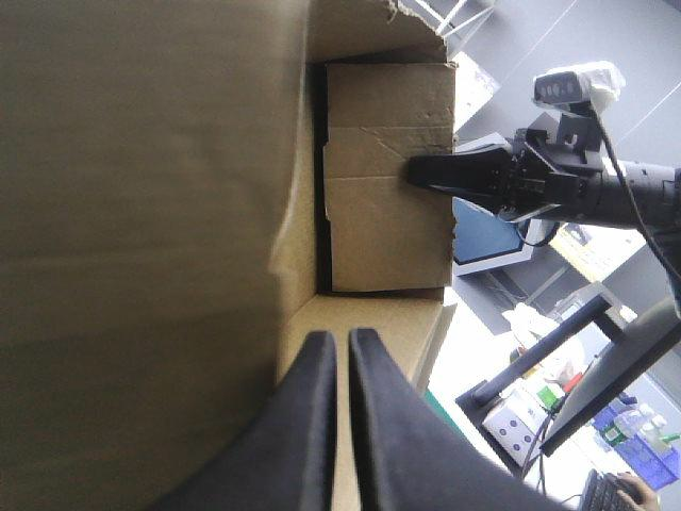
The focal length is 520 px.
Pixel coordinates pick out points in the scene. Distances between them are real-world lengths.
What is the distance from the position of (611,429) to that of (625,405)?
10.0cm

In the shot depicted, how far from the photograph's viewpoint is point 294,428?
0.078 m

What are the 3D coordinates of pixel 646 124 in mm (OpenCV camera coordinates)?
(2164, -740, 3719)

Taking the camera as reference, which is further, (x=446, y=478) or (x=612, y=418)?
(x=612, y=418)

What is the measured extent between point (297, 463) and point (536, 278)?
18.194 ft

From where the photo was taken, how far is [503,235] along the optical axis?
5.008 metres

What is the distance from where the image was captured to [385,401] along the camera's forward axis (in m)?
0.085

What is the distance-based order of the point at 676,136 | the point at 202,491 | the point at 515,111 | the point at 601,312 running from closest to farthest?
the point at 202,491 < the point at 601,312 < the point at 676,136 < the point at 515,111

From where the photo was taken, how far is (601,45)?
3973 mm

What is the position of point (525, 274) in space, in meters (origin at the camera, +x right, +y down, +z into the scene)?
(1.876, 0.445, 5.269)

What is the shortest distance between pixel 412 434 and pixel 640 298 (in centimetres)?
484.2

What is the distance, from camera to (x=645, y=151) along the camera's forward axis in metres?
3.714

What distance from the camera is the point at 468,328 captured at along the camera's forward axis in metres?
1.973

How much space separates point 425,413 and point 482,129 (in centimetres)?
553.1

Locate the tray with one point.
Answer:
[139, 212]

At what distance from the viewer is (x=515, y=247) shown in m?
4.974

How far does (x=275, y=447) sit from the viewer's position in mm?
73

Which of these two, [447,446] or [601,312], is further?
[601,312]
